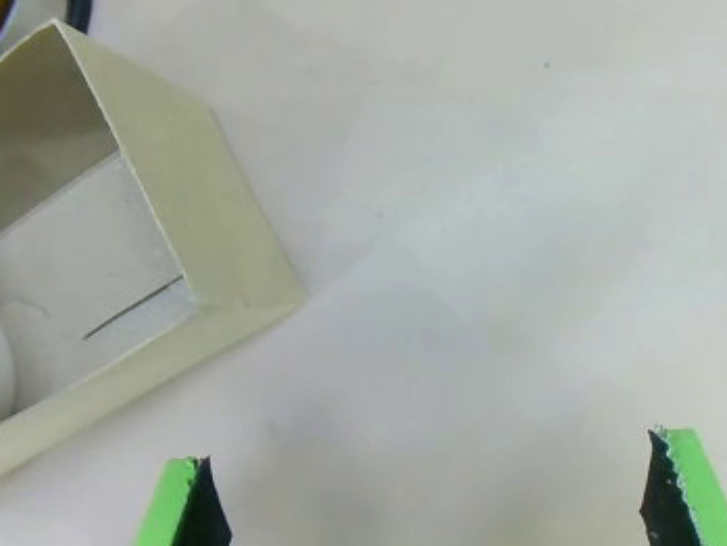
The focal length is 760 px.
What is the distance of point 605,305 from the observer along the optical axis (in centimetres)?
23.3

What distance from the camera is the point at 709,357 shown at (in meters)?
0.225

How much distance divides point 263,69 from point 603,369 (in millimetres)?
157

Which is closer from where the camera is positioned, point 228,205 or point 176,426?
point 228,205

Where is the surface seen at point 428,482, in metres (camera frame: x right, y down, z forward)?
(0.021, 0.069, 0.241)

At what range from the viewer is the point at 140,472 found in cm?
26.3

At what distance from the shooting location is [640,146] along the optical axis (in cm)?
23.5

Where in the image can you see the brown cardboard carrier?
(194, 171)

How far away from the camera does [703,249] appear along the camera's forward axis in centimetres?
22.8

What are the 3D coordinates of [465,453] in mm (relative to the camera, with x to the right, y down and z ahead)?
(33, 59, 239)

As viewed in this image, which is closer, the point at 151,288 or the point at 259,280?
the point at 259,280

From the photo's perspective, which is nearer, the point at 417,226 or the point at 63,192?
the point at 417,226

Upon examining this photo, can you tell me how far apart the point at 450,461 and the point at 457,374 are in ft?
0.095

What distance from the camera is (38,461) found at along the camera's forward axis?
0.274m

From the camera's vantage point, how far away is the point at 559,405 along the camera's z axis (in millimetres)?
234

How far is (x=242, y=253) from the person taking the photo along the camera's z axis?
0.218 metres

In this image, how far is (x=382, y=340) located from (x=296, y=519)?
2.71 inches

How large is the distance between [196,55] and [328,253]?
0.092 metres
